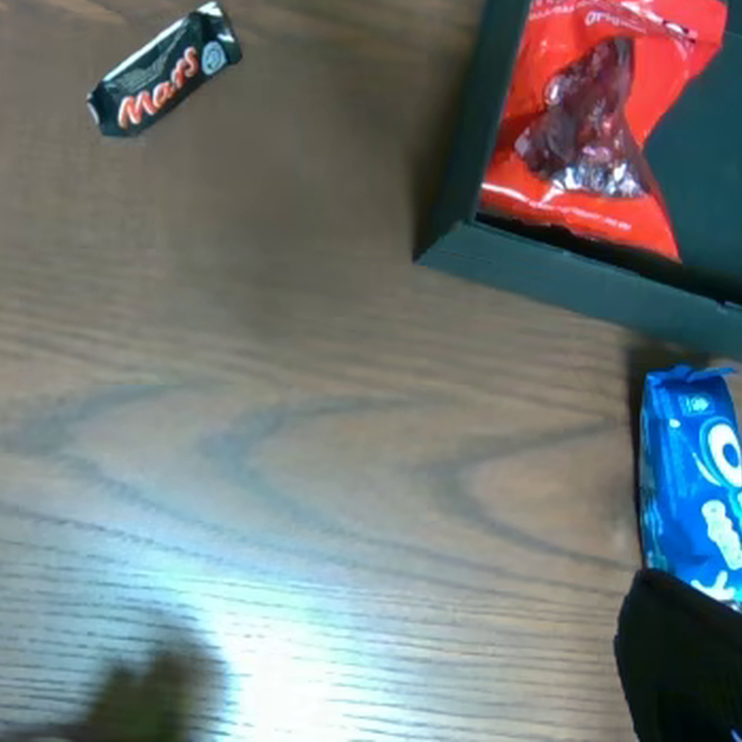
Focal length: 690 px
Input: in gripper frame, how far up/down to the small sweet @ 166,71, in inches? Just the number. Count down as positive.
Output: -2
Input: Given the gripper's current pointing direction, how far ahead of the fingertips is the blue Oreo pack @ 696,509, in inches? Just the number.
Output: 7
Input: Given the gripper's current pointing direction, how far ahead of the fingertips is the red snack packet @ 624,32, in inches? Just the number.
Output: 11
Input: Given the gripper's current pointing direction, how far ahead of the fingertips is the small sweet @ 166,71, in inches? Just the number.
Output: 11
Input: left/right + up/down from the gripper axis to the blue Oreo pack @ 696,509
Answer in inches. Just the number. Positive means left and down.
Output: [-7, 5]
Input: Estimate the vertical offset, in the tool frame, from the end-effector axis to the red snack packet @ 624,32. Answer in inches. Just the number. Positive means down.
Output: -3
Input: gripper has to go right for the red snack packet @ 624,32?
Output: yes
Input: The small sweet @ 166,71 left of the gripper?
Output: yes
